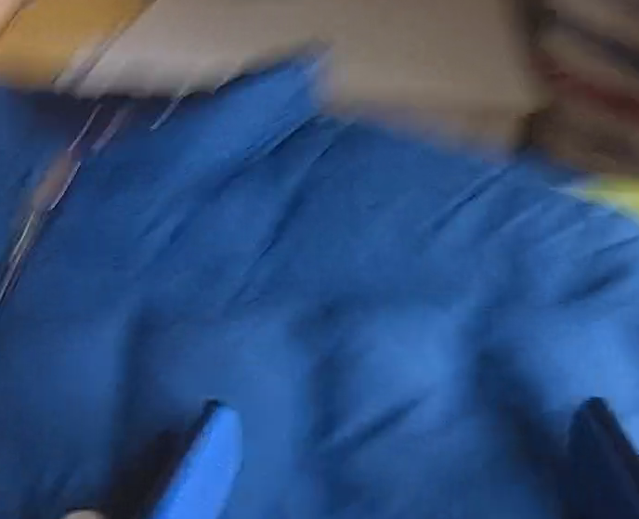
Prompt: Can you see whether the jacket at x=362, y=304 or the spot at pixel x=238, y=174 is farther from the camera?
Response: the spot at pixel x=238, y=174

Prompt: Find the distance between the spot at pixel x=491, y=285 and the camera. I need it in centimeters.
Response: 15.2 cm

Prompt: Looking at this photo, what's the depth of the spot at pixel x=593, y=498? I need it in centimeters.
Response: 9.1 cm

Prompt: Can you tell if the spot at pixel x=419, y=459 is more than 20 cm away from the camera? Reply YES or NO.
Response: NO

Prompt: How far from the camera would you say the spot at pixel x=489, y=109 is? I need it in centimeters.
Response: 54.9 cm

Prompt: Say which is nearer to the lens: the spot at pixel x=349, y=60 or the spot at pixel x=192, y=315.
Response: the spot at pixel x=192, y=315

